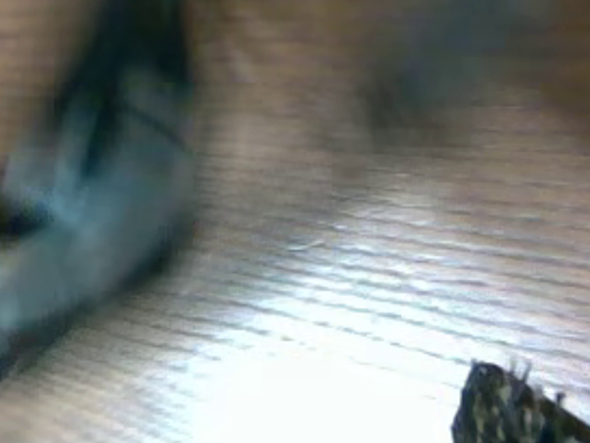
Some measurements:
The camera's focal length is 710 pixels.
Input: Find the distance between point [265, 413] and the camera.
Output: 7.2 in
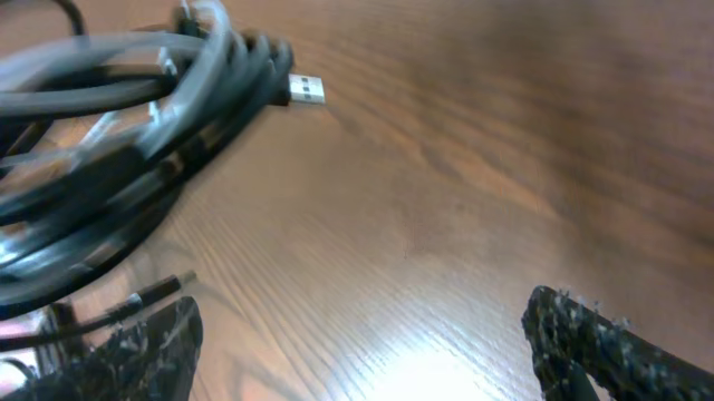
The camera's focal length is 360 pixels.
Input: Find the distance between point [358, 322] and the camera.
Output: 9.6 in
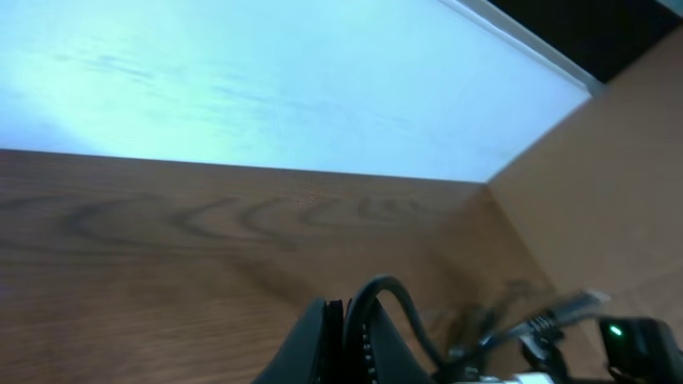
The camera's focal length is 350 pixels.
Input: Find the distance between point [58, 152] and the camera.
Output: 16.7 in
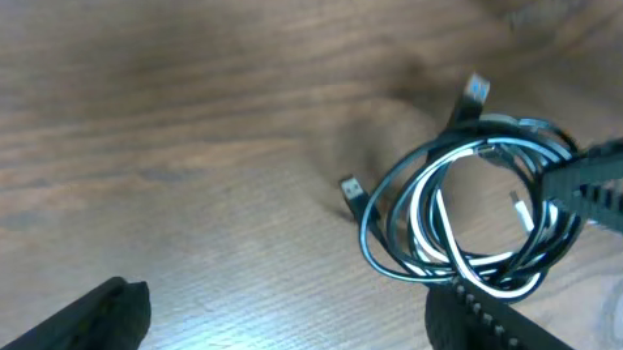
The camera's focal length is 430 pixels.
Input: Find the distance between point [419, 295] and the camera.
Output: 11.7 in
